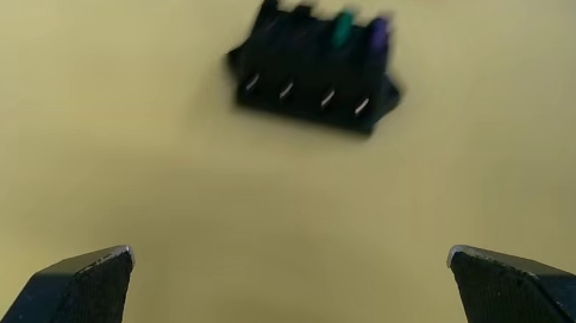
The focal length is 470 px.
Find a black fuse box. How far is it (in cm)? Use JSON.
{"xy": [306, 67], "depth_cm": 19.0}
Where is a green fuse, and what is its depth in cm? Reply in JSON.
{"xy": [345, 19], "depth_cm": 19.2}
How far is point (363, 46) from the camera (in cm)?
19.2
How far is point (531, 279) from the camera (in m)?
0.073
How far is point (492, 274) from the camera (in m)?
0.085
